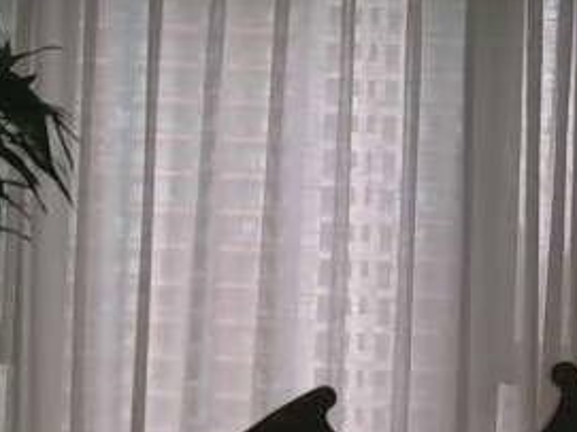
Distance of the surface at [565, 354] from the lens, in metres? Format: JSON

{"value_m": 2.4}

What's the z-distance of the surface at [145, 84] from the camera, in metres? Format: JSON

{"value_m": 2.5}

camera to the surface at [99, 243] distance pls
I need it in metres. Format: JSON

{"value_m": 2.5}

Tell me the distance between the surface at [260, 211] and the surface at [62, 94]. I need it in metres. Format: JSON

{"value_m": 0.7}

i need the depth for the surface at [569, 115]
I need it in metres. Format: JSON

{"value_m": 2.5}

